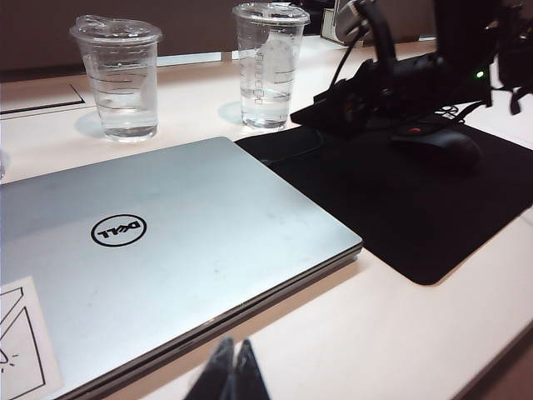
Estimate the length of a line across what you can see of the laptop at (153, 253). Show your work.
True span ≈ 22.3 cm
Opposite edges: (37, 296), (307, 198)
Span in pixels = √((307 - 37)² + (296 - 198)²) = 287 px
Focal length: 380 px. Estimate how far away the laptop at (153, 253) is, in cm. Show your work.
Depth = focal length · true span / span in pixels = 380 · 22.3 / 287 = 29.5 cm
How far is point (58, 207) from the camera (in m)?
0.32
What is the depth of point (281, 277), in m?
0.27
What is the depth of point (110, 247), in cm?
28.1
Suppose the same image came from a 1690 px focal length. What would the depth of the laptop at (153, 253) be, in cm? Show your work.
Depth = focal length · true span / span in pixels = 1690 · 22.3 / 287 = 131.3 cm
